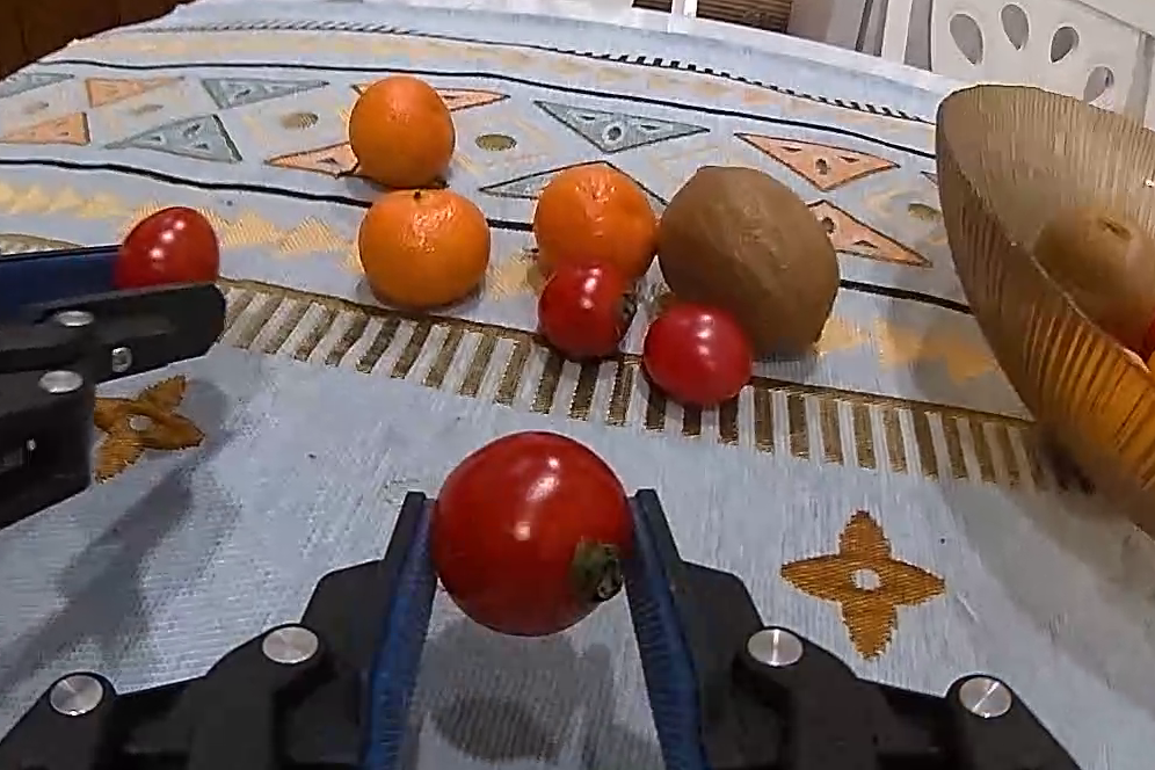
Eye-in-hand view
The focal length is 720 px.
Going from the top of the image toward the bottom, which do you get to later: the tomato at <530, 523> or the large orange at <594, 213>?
the tomato
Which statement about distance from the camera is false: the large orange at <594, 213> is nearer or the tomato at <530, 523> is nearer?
the large orange is nearer
